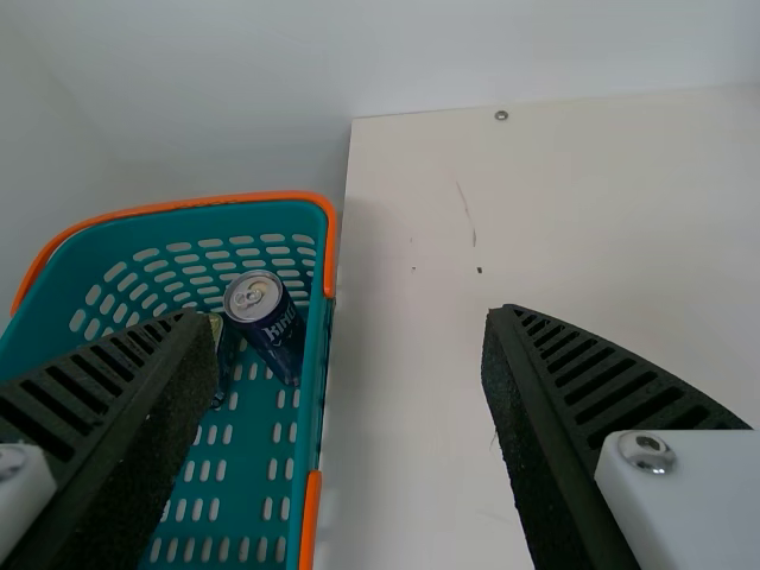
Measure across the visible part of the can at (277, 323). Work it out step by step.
Real size ≈ 5.2 cm
Edges: (251, 344), (295, 309)
Size in pixels = √((295 − 251)² + (344 − 309)²) = 56 px
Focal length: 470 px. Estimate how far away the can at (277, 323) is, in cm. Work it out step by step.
Depth = focal length × real size ÷ size in pixels = 470 × 5.2 ÷ 56 = 43.6 cm
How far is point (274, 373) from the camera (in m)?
0.49
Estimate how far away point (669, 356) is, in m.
0.34
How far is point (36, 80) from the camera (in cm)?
49.2
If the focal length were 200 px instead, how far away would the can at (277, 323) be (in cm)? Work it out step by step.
Depth = focal length × real size ÷ size in pixels = 200 × 5.2 ÷ 56 = 18.6 cm
